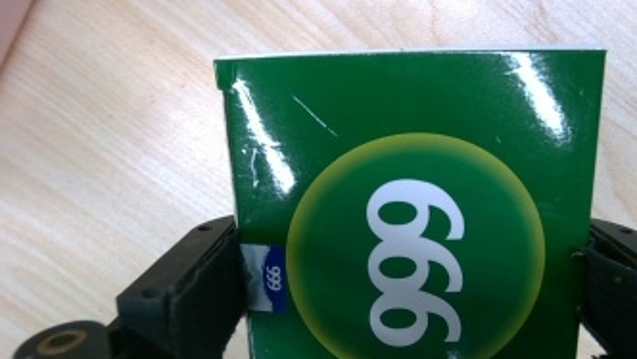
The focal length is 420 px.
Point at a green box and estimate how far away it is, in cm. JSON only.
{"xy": [413, 154], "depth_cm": 7.3}
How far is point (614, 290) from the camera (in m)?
0.07
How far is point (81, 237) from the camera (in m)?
0.17
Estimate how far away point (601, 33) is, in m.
0.15
